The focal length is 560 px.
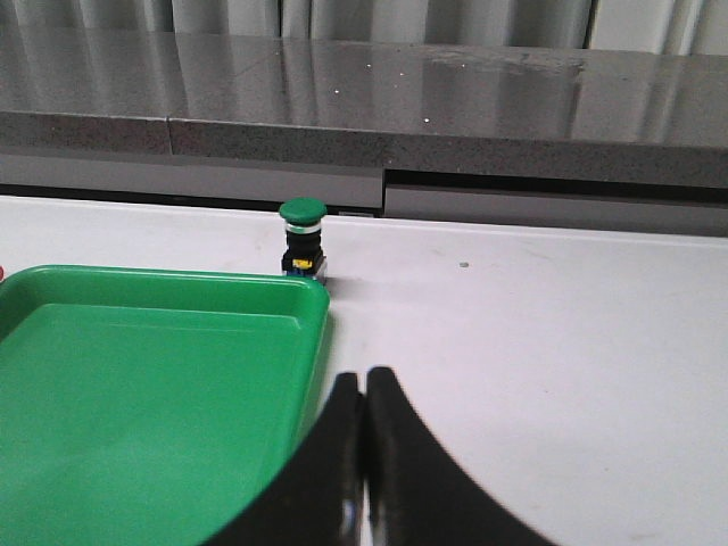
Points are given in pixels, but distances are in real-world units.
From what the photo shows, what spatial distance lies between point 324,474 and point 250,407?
0.964 feet

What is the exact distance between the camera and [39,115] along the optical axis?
584 mm

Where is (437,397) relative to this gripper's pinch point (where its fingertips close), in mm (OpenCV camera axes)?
(48, 59, 252)

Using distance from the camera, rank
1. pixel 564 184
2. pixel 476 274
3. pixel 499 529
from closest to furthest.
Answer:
pixel 499 529 < pixel 476 274 < pixel 564 184

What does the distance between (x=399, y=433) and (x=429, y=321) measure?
1.182ft

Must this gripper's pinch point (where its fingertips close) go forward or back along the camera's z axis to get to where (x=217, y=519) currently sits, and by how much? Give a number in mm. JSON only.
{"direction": "forward", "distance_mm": 170}

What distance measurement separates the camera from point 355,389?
102mm

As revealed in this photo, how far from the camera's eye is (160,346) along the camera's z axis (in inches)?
15.98

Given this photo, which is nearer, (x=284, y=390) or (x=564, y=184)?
(x=284, y=390)

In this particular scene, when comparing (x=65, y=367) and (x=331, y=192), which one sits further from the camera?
(x=331, y=192)

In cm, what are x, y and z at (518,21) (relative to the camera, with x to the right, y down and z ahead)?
(31.3, -47.3, 111.9)

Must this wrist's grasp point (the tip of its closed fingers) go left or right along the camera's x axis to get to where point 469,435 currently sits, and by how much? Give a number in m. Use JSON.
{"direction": "right", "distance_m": 0.063}

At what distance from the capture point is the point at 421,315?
45.0 cm

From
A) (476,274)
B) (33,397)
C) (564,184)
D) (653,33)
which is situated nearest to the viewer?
(33,397)

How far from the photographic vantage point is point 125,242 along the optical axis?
548mm

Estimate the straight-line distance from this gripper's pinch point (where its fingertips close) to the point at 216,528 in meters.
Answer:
0.208

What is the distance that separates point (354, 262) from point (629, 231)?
0.981 feet

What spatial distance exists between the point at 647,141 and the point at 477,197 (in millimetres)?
168

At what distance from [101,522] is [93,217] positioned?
0.389 metres

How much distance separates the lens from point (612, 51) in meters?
1.029

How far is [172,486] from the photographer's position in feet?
0.994

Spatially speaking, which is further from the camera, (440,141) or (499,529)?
(440,141)

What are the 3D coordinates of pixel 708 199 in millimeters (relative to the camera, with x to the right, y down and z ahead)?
(354, -61, 576)

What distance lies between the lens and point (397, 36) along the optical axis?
1.138 metres

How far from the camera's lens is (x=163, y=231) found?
569 mm

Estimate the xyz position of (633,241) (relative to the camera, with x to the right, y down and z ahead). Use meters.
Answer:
(0.274, -0.018, 0.567)

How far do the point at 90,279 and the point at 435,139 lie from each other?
334 mm
